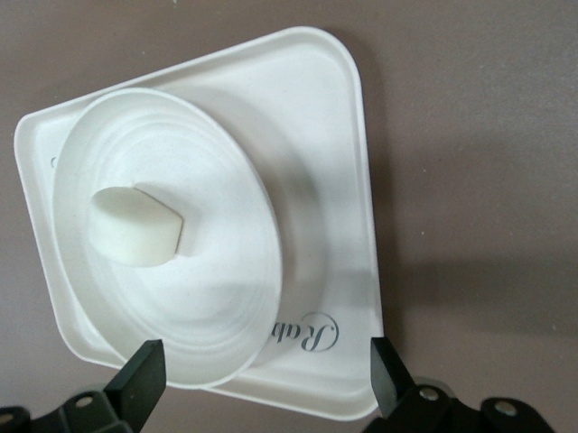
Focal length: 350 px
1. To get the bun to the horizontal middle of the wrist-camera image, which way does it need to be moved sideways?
right
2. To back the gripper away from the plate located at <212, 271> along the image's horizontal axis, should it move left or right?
right
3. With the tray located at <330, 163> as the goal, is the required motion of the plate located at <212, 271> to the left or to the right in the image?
right
